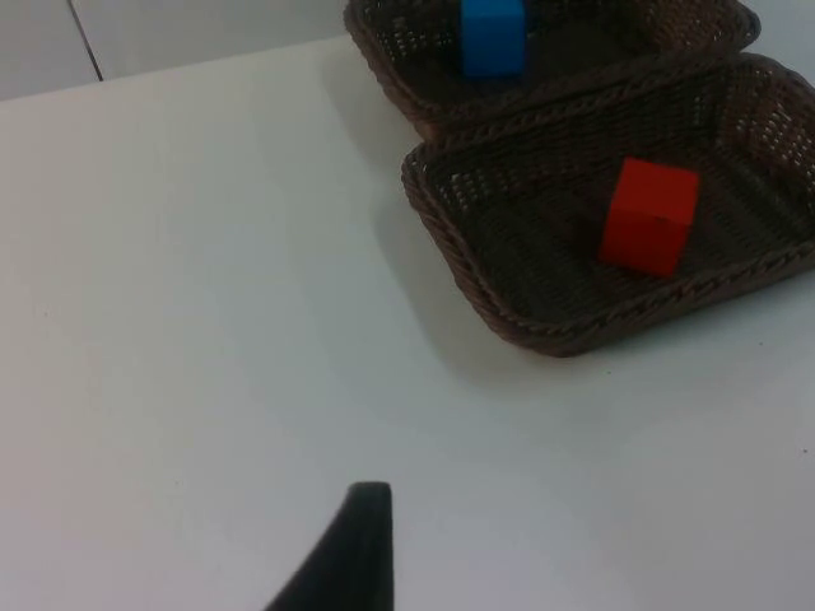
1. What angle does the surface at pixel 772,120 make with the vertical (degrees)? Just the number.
17
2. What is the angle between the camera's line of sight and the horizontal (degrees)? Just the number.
49
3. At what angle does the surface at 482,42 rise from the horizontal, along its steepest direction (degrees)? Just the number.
84
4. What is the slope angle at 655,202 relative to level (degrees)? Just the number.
1
